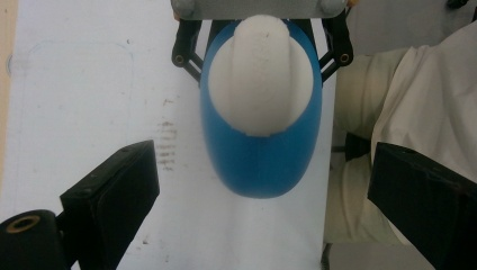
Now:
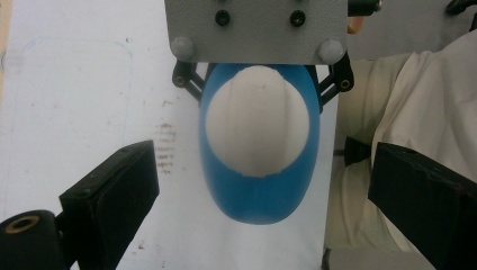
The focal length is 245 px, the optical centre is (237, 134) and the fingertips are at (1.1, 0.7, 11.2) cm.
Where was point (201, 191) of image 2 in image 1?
[203, 187]
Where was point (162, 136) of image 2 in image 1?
[164, 134]
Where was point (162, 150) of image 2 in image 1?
[164, 147]
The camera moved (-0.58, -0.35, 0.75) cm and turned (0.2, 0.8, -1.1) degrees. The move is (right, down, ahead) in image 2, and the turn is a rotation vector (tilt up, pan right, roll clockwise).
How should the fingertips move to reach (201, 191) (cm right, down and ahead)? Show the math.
Same point in image 1: (203, 187)
Lens distortion: small
Corrected for the turn = (203, 187) rotated by (-0.2, -0.8, 1.1) degrees = (198, 187)
Shift in y = 187 - 191 = -4 px, too small to triangulate
Depth by eye: about 34.6 cm
Right of the camera = (x - centre x) * depth / focal length = (201 - 237) * 34.6 / 245 = -5.1 cm
Down from the camera = (y - centre y) * depth / focal length = (191 - 134) * 34.6 / 245 = 8.0 cm
From the fingertips = (right, down, depth) - fingertips = (-5.1, 8.0, 34.6) - (1.1, 0.7, 11.2) = (-6.2, 7.3, 23.4) cm
Between the fingers? no
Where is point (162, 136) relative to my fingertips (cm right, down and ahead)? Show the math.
Same point in image 1: (164, 134)
Lens distortion: small
Corrected for the turn = (164, 134) rotated by (-0.2, -0.8, 1.1) degrees = (160, 133)
Shift in y = 133 - 136 = -3 px, too small to triangulate
Depth by eye: about 34.8 cm
Right of the camera = (x - centre x) * depth / focal length = (162 - 237) * 34.8 / 245 = -10.7 cm
Down from the camera = (y - centre y) * depth / focal length = (136 - 134) * 34.8 / 245 = 0.3 cm
From the fingertips = (right, down, depth) - fingertips = (-10.7, 0.3, 34.8) - (1.1, 0.7, 11.2) = (-11.8, -0.4, 23.6) cm
Between the fingers? no
